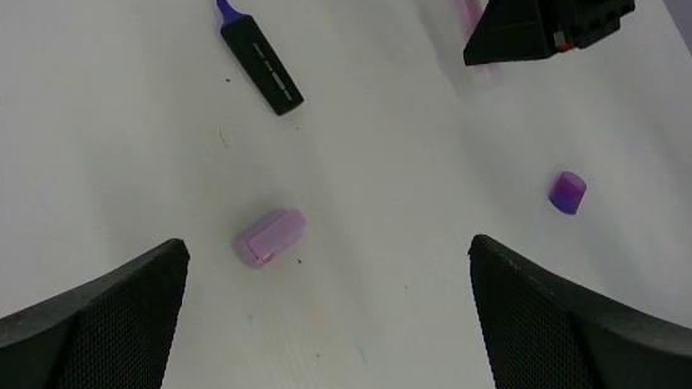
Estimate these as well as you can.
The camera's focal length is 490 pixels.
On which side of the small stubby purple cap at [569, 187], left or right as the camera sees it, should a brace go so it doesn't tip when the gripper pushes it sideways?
right
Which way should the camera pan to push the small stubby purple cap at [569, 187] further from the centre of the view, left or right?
left
